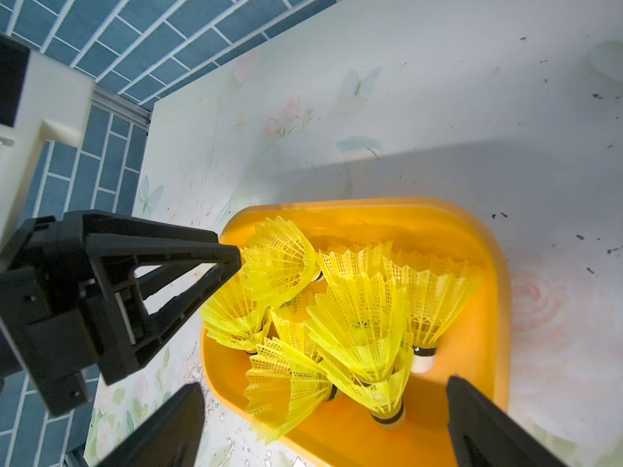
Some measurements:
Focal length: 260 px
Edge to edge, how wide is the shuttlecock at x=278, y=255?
62 mm.
